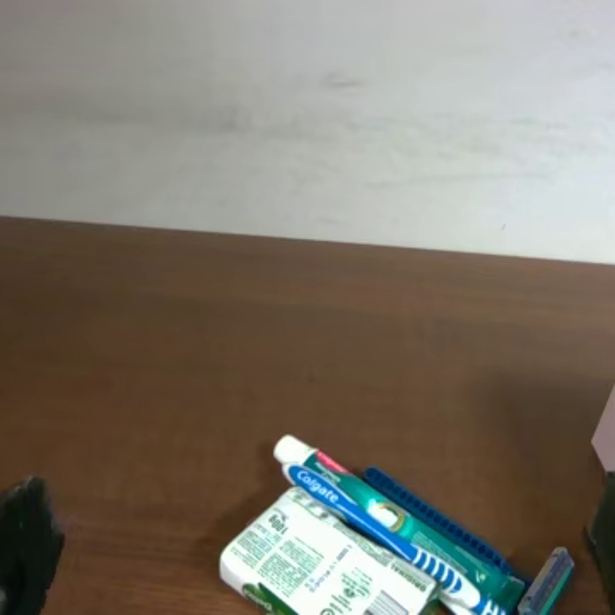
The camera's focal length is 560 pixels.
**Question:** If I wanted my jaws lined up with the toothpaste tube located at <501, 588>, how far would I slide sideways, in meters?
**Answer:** My estimate is 0.081 meters to the right.

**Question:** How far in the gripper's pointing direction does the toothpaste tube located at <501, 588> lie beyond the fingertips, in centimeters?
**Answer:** The toothpaste tube located at <501, 588> is 10.4 centimeters ahead.

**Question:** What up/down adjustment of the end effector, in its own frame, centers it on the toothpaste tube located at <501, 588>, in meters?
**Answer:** The gripper's vertical error to the toothpaste tube located at <501, 588>, expressed in its own frame, is 0.159 meters down.

